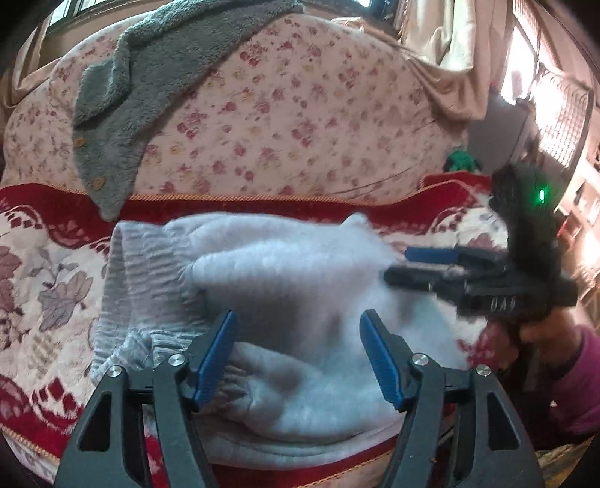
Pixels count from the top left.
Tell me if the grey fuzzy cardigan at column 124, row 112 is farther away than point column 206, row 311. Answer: Yes.
